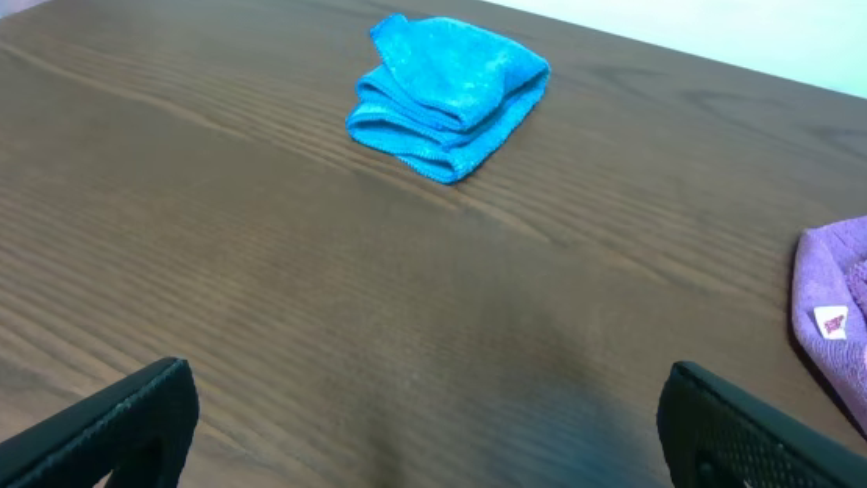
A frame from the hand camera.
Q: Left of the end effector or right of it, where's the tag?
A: right
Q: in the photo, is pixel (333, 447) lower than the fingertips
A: yes
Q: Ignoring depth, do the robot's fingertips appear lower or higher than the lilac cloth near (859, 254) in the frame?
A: lower
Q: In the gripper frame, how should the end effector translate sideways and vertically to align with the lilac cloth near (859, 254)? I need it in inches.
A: right by 11.4 inches, then down by 4.0 inches
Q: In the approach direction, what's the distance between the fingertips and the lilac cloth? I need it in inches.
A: 8.5 inches
